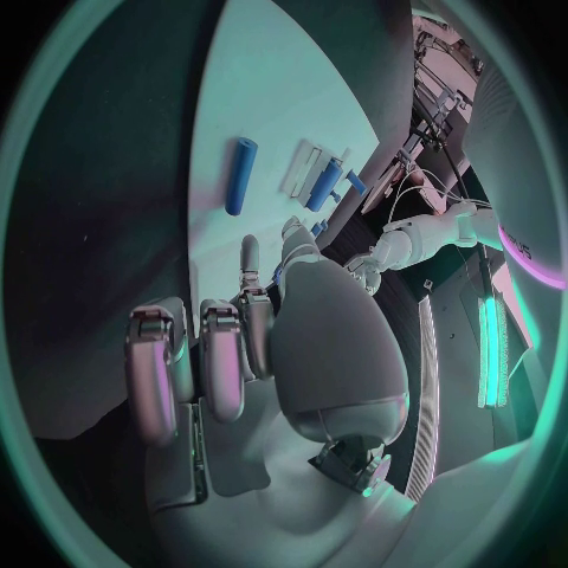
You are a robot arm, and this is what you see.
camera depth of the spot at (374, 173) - 42.4 cm
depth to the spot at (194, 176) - 8.8 cm
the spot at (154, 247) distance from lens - 10.3 cm
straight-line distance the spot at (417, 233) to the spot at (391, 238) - 8.7 cm
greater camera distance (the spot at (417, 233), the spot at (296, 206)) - the spot at (417, 233)
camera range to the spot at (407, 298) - 201.0 cm
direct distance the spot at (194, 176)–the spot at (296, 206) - 16.5 cm
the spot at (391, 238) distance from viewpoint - 35.2 cm
